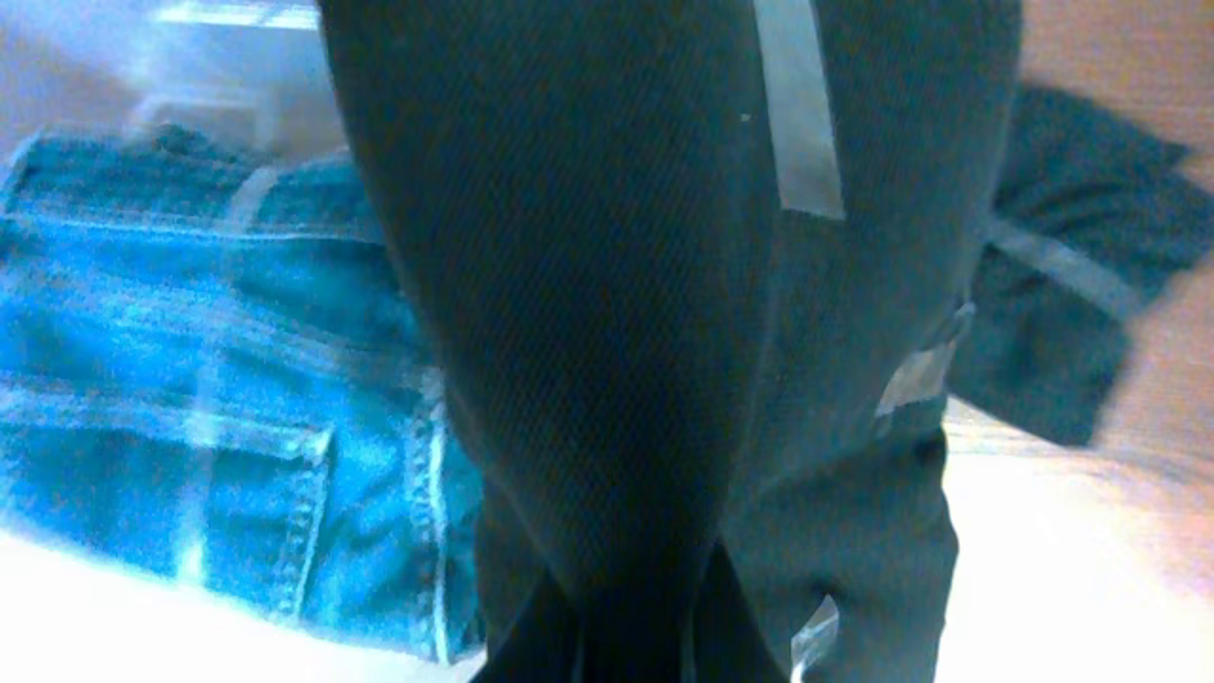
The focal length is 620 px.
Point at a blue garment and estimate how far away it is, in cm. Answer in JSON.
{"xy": [230, 448], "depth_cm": 23.8}
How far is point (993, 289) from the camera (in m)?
0.30
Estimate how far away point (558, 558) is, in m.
0.08
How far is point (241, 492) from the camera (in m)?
0.24
